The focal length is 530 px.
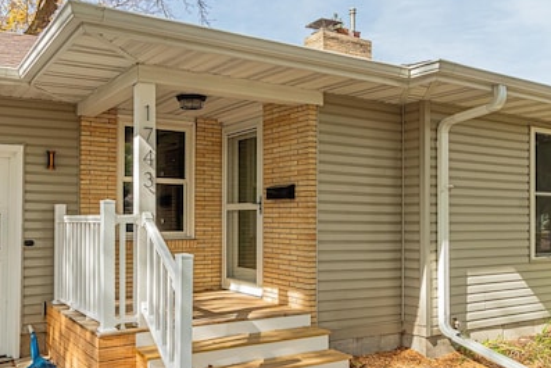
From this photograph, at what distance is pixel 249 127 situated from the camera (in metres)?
6.03

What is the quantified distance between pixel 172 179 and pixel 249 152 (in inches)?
37.6

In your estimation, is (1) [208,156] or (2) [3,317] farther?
(1) [208,156]

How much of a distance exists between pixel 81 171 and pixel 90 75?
1.31 m

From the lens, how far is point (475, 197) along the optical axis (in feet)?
19.9

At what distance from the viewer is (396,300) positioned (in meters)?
5.72

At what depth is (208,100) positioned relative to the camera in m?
5.47

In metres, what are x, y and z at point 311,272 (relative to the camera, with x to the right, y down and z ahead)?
(0.34, 0.85, 5.10)

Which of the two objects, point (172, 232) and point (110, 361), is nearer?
point (110, 361)

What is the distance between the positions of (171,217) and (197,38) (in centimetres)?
297

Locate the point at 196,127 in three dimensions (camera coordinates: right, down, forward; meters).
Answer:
(-0.95, -0.68, 6.26)

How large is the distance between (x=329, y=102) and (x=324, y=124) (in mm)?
229

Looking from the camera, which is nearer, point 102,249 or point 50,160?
point 102,249

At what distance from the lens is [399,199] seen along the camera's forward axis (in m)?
5.77

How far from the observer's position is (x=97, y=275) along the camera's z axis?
403 centimetres

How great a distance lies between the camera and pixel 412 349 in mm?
5620

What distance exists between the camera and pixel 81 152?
524 cm

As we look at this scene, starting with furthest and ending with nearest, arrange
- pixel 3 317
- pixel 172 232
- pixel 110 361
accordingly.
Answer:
1. pixel 172 232
2. pixel 3 317
3. pixel 110 361

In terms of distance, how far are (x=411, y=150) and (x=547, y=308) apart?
2.86 m

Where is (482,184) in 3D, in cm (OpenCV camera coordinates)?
(231, 0, 616)

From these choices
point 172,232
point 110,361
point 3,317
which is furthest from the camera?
point 172,232

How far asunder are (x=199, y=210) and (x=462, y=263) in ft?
9.82

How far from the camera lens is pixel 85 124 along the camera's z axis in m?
5.26
